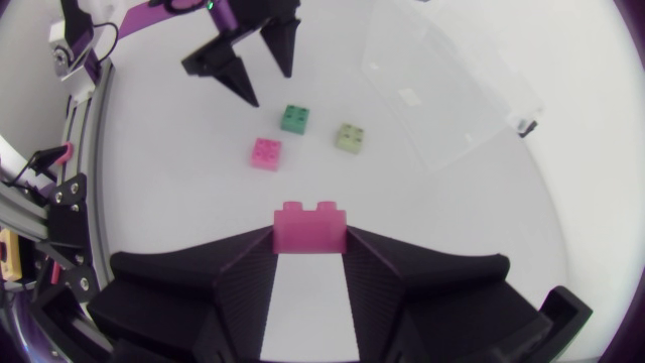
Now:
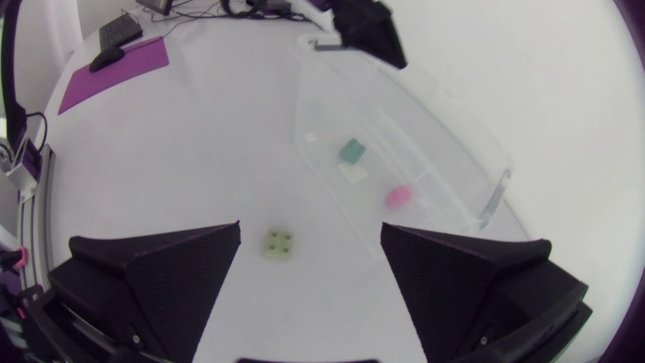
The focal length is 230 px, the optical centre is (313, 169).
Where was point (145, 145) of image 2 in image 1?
hidden
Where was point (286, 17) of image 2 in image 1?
out of view
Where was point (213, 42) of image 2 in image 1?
out of view
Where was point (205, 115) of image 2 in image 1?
hidden
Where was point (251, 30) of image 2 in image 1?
out of view
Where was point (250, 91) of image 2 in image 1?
[319, 25]
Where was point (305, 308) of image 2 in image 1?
[369, 197]
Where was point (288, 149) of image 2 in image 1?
[356, 71]
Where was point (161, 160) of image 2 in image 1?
hidden
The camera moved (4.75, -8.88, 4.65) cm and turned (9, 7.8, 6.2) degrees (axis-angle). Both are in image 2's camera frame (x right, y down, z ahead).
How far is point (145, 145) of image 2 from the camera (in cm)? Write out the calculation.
Match in image 1: hidden, so can't triangulate
Depth: about 30.8 cm
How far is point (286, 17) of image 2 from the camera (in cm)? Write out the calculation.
Match in image 1: out of view, so can't triangulate
Depth: about 76.4 cm
